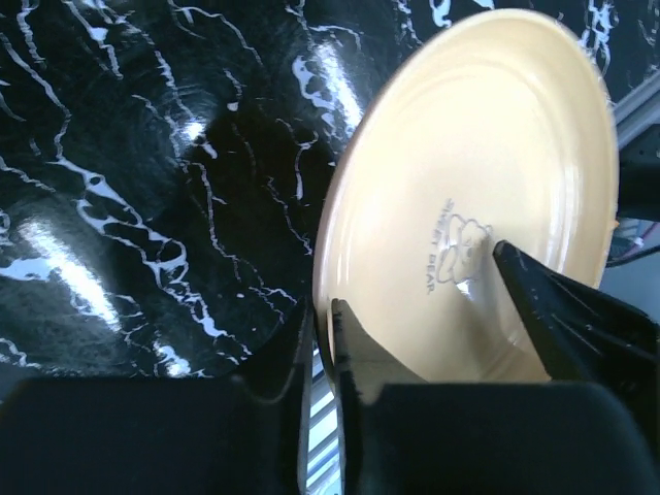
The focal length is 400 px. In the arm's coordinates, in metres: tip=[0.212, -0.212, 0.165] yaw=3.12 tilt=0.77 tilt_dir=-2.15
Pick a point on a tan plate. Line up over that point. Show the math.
Tan plate: at (485, 144)
Spot straight below the gripper: (226, 232)
Gap right in the image ≈ 0.091 m
Gap up in the image ≈ 0.060 m
Image right, in the arm's axes = (cos(yaw), sin(yaw)) = (cos(3.12), sin(3.12)) = (-1.000, 0.022)
Image up, in the arm's axes = (-sin(yaw), cos(yaw)) = (-0.022, -1.000)
Move = gap right · image right + gap up · image up = 0.091 · (-1.000, 0.022) + 0.060 · (-0.022, -1.000) = (-0.092, -0.058) m
Goal = tip + move = (0.212, -0.212) + (-0.092, -0.058) = (0.120, -0.270) m
Length of the move = √((-0.092)² + (-0.058)²) = 0.109 m
Lined up before moving (within 0.02 m)? 0.109 ≥ 0.02, so no
